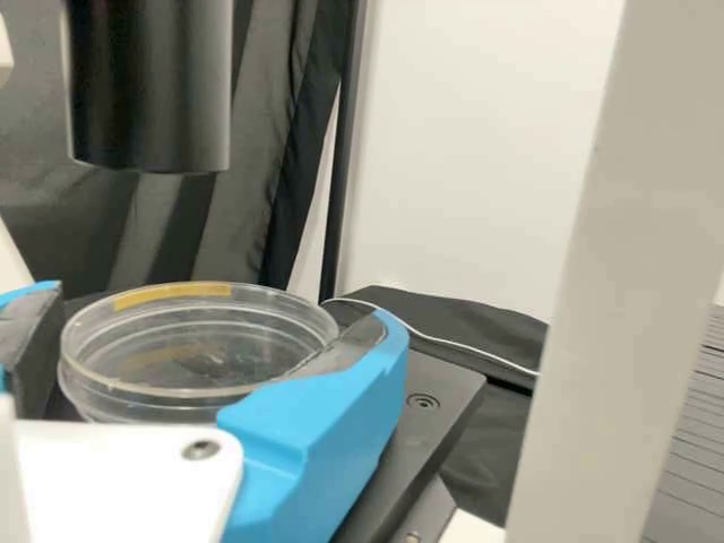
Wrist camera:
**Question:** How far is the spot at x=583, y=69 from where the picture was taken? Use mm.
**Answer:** 797 mm

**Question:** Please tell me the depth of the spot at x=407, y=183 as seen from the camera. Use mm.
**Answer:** 1012 mm

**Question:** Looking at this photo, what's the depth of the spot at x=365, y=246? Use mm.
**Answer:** 1098 mm

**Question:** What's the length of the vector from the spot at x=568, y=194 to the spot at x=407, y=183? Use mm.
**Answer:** 300 mm

